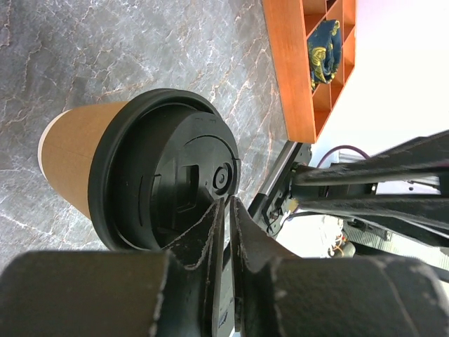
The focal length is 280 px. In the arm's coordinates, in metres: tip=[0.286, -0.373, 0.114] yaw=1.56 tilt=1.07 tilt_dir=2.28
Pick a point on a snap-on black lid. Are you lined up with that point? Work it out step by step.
Snap-on black lid: at (165, 158)
Spot straight below the gripper: (113, 173)
Error right in the image ≈ -0.040 m (measured in the arm's xy plane; from this camera angle, the point appears right of the landing spot)
Error up in the image ≈ 0.033 m
Image right, in the arm's axes = (cos(yaw), sin(yaw)) = (cos(1.56), sin(1.56)) = (0.011, 1.000)
Image up, in the arm's axes = (-sin(yaw), cos(yaw)) = (-1.000, 0.011)
Move = error right * image right + error up * image up = -0.040 * (0.011, 1.000) + 0.033 * (-1.000, 0.011) = (-0.033, -0.040) m
Goal = tip + move = (0.286, -0.373) + (-0.033, -0.040) = (0.253, -0.413) m
Distance to move = sqrt((-0.033)^2 + (-0.040)^2) = 0.052 m
Lined up (within 0.02 m)? 0.052 >= 0.02, so no
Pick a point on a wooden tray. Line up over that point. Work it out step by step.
Wooden tray: at (292, 19)
Spot straight below the gripper: (113, 173)
Error right in the image ≈ 0.233 m
Error up in the image ≈ 0.147 m
Image right, in the arm's axes = (cos(yaw), sin(yaw)) = (cos(1.56), sin(1.56)) = (0.011, 1.000)
Image up, in the arm's axes = (-sin(yaw), cos(yaw)) = (-1.000, 0.011)
Move = error right * image right + error up * image up = 0.233 * (0.011, 1.000) + 0.147 * (-1.000, 0.011) = (-0.144, 0.235) m
Goal = tip + move = (0.286, -0.373) + (-0.144, 0.235) = (0.142, -0.138) m
Distance to move = sqrt((-0.144)^2 + 0.235^2) = 0.276 m
Lined up already (within 0.02 m)? 0.276 >= 0.02, so no
